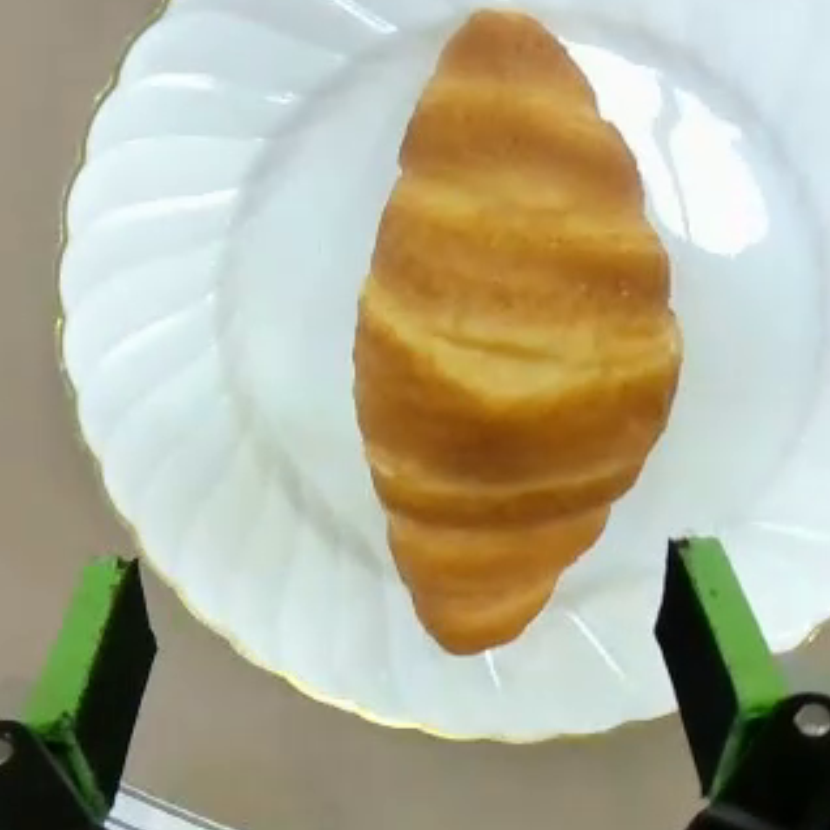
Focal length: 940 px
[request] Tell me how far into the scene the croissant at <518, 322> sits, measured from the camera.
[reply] Around 0.177 meters
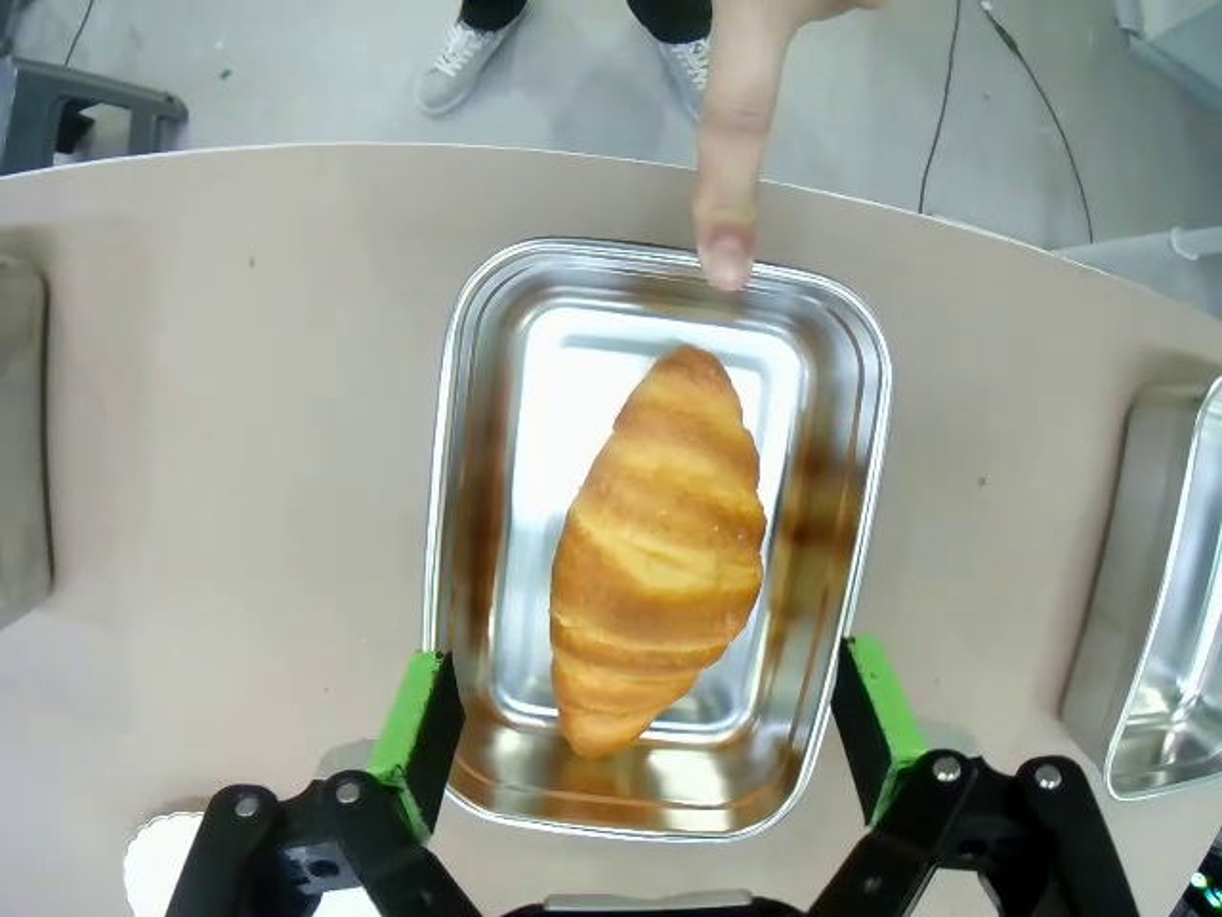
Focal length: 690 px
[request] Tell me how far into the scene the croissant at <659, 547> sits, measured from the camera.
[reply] Around 0.204 meters
